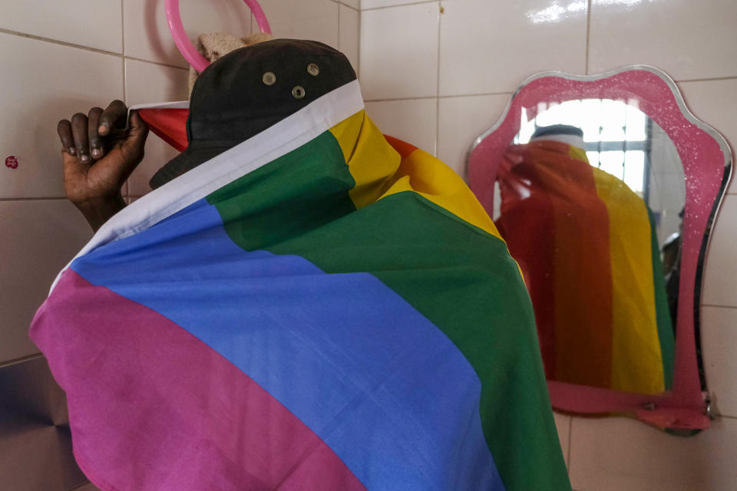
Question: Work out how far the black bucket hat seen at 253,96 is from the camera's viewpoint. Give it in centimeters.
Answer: The depth is 89 cm.

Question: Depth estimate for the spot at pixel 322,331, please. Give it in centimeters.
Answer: That's 83 cm.

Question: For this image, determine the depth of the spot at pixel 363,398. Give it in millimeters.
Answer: It's about 822 mm away.

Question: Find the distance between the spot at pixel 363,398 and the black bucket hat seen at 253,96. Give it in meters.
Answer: My estimate is 0.33 m.

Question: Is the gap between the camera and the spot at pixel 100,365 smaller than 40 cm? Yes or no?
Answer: No.

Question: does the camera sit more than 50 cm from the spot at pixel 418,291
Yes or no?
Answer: Yes.

